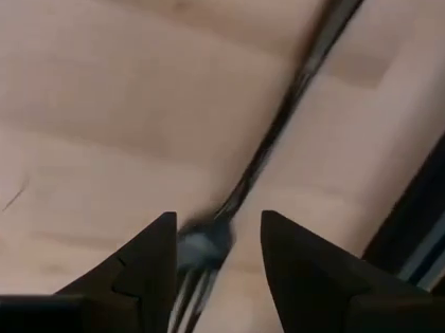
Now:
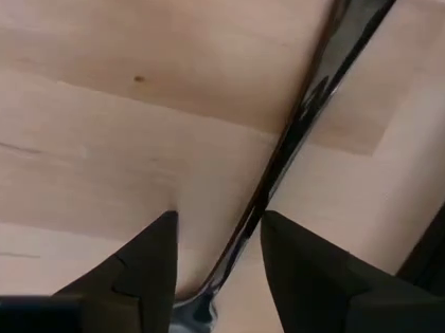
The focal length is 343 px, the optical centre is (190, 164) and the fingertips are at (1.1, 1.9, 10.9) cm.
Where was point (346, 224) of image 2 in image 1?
[353, 155]
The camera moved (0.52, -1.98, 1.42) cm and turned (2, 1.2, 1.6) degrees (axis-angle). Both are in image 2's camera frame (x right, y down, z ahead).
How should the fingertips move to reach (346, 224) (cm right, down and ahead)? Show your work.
In image 1: (353, 155)
Lens distortion: small
With the camera's turn undone = (353, 155) rotated by (-2, -1.2, -1.6) degrees = (344, 163)
Parallax in y = 163 − 224 = -61 px
Pixels from centre = 163 − 164 = -1 px
Depth = (focal length × move down − pixels from centre × move ahead) ÷ parallax = (343 × (-1.98) − (-1) × 1.42) ÷ (-61) = (-679.14 − (-1.42)) ÷ (-61) = -677.72 ÷ (-61) = 11.1 cm
Right of the camera = (x − centre x) × depth ÷ focal length = (346 − 190) × 11.1 ÷ 343 = 5.0 cm
Down from the camera = (y − centre y) × depth ÷ focal length = (224 − 164) × 11.1 ÷ 343 = 1.9 cm
From the fingertips = (right, down, depth) − fingertips = (5.0, 1.9, 11.1) − (1.1, 1.9, 10.9) = (3.9, 0.0, 0.2) cm
Between the fingers? maybe
